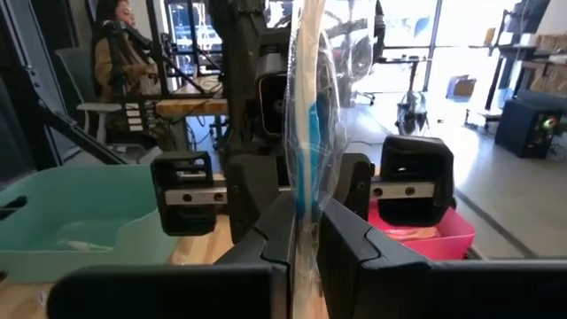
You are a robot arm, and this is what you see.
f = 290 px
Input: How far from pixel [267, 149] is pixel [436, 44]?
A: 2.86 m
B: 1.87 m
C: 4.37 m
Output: C: 4.37 m
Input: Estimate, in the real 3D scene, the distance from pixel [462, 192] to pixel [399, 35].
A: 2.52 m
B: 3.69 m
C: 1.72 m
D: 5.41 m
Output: A: 2.52 m
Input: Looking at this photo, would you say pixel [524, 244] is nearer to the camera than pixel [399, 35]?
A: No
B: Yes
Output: B: Yes
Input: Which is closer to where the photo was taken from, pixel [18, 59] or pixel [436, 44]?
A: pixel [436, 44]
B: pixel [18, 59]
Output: B: pixel [18, 59]
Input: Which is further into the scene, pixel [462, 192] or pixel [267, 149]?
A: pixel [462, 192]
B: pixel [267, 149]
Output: A: pixel [462, 192]
